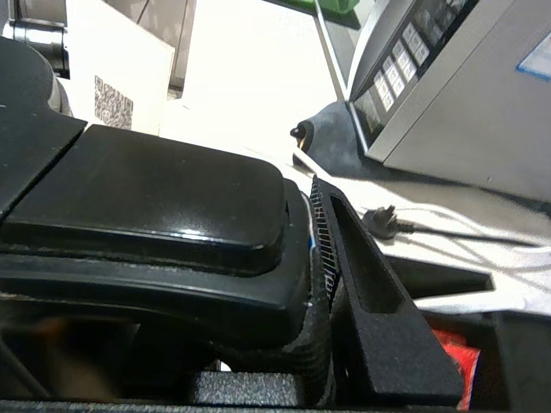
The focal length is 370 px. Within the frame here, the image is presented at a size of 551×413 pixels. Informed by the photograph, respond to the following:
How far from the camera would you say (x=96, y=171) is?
68mm

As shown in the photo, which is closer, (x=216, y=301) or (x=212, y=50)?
(x=216, y=301)

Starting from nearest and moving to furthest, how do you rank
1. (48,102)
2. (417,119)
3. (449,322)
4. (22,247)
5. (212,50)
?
(22,247)
(48,102)
(449,322)
(417,119)
(212,50)

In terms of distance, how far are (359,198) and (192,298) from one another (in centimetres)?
42.5

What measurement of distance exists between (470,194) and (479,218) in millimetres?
42

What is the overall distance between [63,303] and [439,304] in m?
0.296

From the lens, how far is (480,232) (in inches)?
19.68

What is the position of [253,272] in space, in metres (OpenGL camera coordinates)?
(-0.004, -0.012, -0.066)

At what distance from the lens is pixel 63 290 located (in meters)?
0.057

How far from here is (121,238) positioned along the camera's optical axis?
0.193 ft

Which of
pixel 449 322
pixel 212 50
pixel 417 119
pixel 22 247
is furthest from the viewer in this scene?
pixel 212 50

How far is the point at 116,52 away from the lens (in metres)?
0.289

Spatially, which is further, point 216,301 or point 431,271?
point 431,271

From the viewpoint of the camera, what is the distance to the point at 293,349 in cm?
6.8

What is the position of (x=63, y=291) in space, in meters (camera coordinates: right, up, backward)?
(-0.035, -0.014, -0.057)

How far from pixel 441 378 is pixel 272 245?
37 millimetres

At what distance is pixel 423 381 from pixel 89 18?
0.323m

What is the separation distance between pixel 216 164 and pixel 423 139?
1.400ft

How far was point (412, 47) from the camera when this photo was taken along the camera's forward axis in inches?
16.43

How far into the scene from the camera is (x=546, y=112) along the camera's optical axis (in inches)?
17.70

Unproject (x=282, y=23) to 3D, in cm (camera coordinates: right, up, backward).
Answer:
(1.2, 36.5, -74.4)

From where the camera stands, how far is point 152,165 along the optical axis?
74 mm

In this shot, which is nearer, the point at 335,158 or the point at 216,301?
the point at 216,301
